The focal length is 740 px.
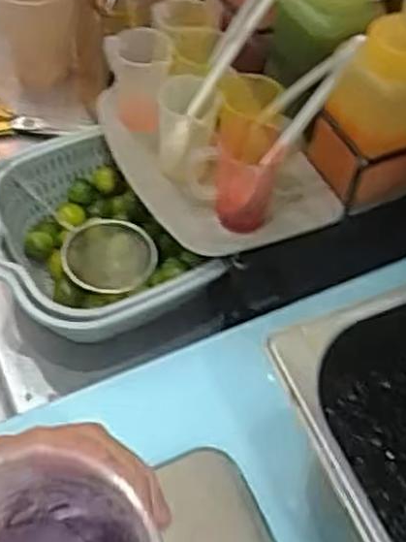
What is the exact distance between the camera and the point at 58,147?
2.275ft

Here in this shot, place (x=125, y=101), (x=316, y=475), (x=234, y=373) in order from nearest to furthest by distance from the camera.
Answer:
(x=316, y=475) < (x=234, y=373) < (x=125, y=101)

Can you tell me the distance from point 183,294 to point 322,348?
0.195 meters

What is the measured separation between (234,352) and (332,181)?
17.3 cm

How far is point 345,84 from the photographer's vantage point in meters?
0.580

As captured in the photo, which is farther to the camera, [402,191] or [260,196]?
[402,191]

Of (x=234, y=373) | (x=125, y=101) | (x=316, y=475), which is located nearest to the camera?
(x=316, y=475)

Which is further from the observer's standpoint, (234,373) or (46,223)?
(46,223)

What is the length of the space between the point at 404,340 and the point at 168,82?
27.3 cm

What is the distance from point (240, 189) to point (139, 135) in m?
0.138

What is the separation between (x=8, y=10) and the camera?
2.898 ft

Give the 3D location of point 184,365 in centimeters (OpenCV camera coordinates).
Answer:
(-1.5, 7.5, 61.4)

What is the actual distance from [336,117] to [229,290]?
17.5 cm

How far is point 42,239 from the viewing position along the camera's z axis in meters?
0.674

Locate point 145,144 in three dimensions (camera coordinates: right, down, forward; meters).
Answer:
(-0.052, -0.115, 0.663)

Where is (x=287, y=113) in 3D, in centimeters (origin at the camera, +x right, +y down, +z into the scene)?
(6.5, -12.1, 56.2)

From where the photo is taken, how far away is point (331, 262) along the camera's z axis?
2.158 ft

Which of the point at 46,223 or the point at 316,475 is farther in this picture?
the point at 46,223

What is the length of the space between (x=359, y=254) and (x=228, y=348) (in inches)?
6.02

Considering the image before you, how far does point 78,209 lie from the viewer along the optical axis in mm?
707

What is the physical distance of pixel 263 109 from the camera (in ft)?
1.892

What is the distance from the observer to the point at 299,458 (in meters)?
0.551

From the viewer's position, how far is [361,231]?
2.154 feet
